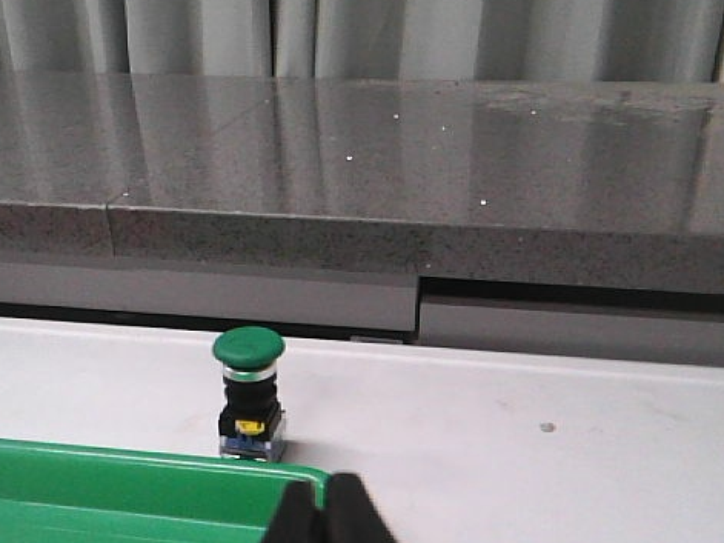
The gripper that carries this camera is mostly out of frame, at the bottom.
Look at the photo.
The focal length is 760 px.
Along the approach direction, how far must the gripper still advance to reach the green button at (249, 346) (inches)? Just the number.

10.6

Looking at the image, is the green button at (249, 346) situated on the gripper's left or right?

left

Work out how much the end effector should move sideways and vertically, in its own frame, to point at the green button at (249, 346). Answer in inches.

left: 1.5, then down: 3.0

